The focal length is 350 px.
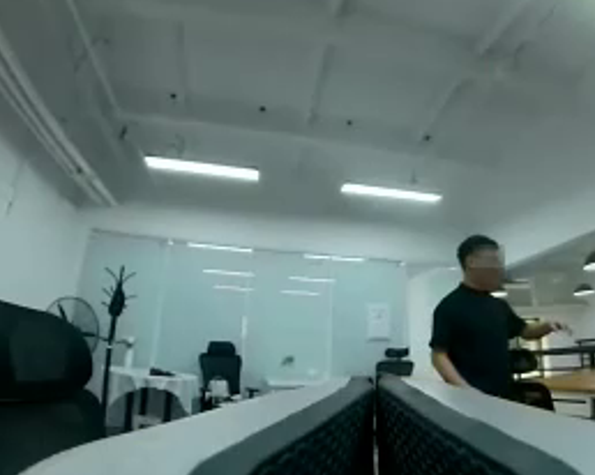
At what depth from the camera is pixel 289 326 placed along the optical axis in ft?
14.402

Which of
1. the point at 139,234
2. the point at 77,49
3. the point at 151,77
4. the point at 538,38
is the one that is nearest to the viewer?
the point at 538,38

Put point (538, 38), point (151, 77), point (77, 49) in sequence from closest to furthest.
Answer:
point (538, 38), point (77, 49), point (151, 77)

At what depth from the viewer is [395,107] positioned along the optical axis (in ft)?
12.330

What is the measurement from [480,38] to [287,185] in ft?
10.532

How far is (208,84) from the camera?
3.705 metres

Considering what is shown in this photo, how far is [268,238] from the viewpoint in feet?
15.548

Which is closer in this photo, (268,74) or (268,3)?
(268,3)

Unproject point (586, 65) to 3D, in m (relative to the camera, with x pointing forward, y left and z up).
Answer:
(2.574, -2.943, 1.771)

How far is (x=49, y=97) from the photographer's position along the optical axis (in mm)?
2998

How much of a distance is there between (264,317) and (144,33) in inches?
135.13

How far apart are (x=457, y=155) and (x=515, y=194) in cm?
94.1

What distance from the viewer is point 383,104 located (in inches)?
147.19

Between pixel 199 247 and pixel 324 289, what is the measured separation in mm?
1711

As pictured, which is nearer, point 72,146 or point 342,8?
point 342,8

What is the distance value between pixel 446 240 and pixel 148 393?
4499mm

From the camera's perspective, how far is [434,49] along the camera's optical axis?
110.41 inches

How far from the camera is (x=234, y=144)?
14.848 ft

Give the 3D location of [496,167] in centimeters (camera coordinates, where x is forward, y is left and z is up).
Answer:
(429.8, -277.6, 97.1)

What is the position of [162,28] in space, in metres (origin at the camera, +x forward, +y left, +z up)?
(2.989, 1.360, 1.956)

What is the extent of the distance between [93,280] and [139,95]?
7.626ft

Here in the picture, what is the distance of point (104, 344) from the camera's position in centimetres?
394.2

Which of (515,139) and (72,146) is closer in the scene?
(72,146)
